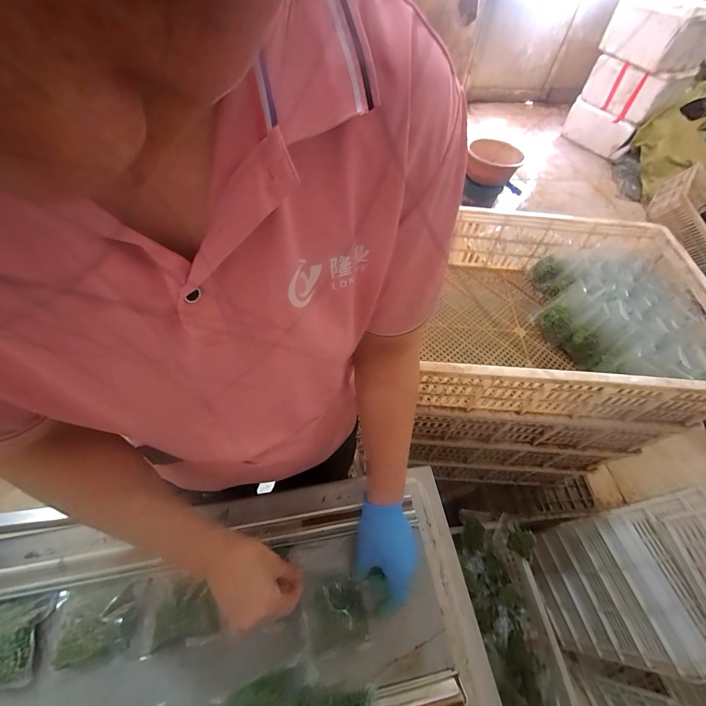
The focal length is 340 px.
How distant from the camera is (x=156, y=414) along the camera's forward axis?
28.3 cm

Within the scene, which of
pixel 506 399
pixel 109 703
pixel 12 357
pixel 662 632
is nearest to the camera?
pixel 12 357

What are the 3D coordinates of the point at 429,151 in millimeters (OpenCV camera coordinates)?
(52, -135, 224)

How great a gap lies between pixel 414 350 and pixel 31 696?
62.0 cm

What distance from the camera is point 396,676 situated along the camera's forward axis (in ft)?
1.44

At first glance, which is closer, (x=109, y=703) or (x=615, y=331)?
(x=109, y=703)

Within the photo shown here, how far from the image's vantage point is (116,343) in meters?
0.23

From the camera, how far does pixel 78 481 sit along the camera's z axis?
1.107 feet

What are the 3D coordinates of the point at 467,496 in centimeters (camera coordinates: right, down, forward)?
(37.3, 46.5, 108.8)

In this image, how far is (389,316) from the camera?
34.2cm

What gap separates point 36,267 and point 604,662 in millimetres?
1456

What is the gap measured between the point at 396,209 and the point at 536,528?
1145mm

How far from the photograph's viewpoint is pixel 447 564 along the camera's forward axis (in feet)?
1.71

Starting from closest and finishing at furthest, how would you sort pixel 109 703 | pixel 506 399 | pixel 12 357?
pixel 12 357 → pixel 109 703 → pixel 506 399

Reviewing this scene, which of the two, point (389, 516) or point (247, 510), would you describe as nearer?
point (389, 516)

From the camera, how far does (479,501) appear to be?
107.9 centimetres

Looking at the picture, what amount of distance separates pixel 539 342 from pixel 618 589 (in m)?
0.66

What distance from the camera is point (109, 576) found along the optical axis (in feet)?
1.54

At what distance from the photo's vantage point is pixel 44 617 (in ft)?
1.46

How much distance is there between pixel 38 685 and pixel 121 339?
500 millimetres

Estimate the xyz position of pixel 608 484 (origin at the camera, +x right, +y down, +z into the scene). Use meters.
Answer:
(1.176, 0.601, 1.532)

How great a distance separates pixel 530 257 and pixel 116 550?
1049 millimetres

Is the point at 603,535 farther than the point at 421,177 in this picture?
Yes
